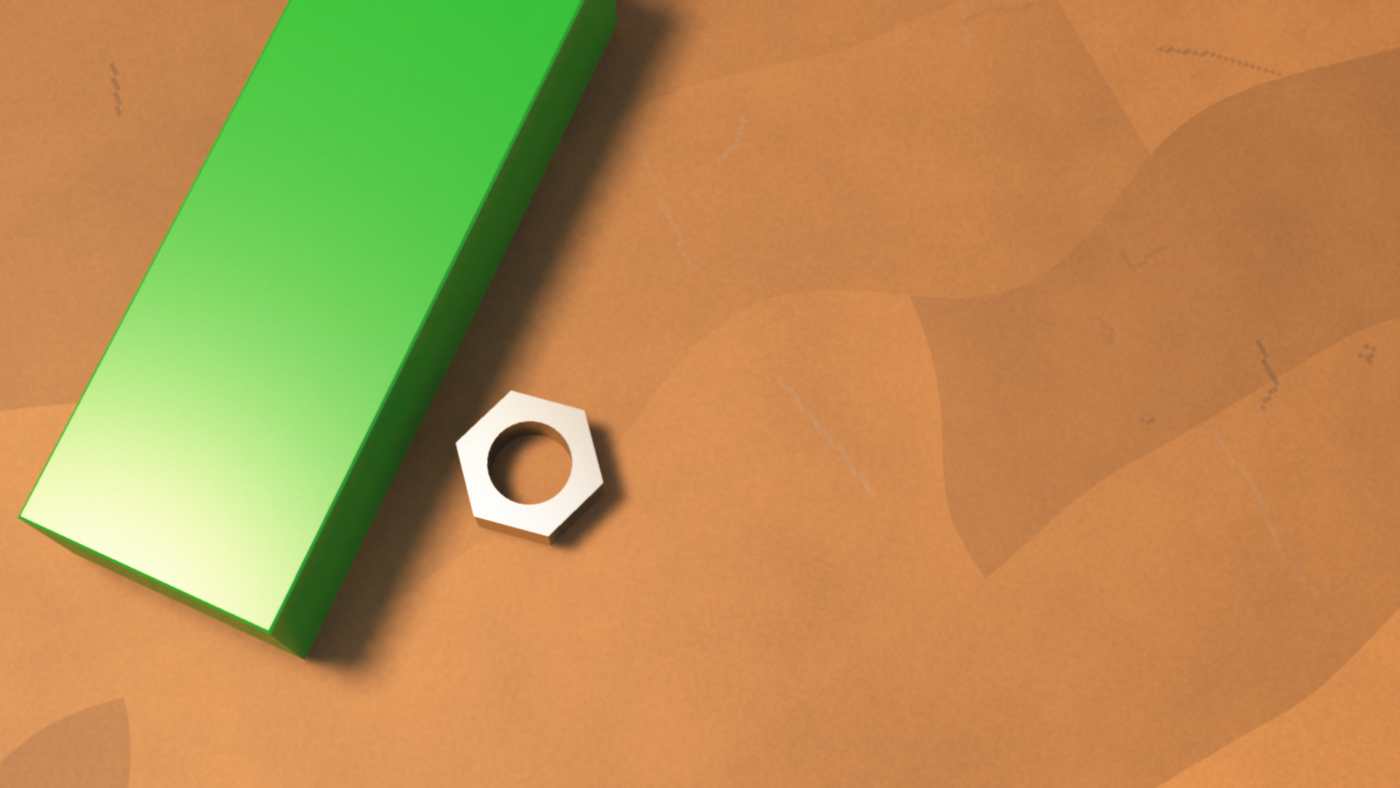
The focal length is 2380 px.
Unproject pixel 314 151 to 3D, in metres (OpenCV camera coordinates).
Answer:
(-0.054, -0.034, 0.330)

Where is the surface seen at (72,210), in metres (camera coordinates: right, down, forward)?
(-0.096, -0.028, 0.363)

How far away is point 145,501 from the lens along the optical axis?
0.32 meters

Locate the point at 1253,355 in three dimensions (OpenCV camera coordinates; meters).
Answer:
(0.084, -0.006, 0.362)

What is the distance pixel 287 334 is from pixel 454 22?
0.05m

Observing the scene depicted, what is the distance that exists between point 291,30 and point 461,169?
0.03 meters

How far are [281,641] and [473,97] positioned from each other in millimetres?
80

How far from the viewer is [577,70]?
13.97 inches

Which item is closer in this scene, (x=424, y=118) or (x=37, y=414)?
(x=424, y=118)

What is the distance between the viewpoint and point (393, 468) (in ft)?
1.15

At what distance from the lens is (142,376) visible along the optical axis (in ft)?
1.06

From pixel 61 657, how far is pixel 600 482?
8.3cm

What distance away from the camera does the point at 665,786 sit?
0.35 meters

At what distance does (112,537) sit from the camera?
318mm

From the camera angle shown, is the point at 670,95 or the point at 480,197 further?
the point at 670,95

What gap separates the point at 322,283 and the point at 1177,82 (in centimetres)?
13.8

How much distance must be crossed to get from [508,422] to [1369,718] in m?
0.13

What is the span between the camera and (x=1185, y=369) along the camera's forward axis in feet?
1.19

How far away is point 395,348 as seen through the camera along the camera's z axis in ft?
1.06

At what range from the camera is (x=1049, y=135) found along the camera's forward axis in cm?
36.9

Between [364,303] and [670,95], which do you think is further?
[670,95]
